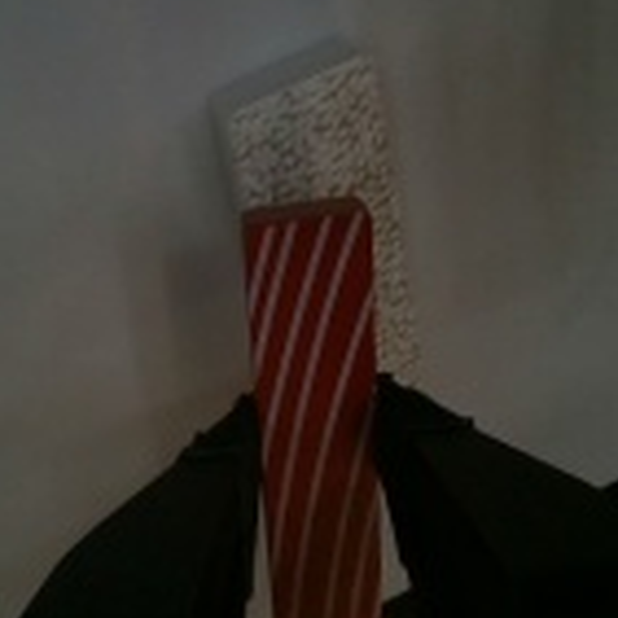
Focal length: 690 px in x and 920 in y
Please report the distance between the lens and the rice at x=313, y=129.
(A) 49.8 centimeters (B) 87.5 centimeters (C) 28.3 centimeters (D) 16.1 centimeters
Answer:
D
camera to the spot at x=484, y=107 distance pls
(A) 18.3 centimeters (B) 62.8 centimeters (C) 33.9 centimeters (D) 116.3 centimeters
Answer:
A
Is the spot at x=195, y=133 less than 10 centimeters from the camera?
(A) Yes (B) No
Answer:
B
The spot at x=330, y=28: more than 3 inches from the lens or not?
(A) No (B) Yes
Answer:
B
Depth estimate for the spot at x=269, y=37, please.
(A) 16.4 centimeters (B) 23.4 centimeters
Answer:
A
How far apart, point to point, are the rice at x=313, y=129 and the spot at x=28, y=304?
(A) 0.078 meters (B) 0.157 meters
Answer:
A
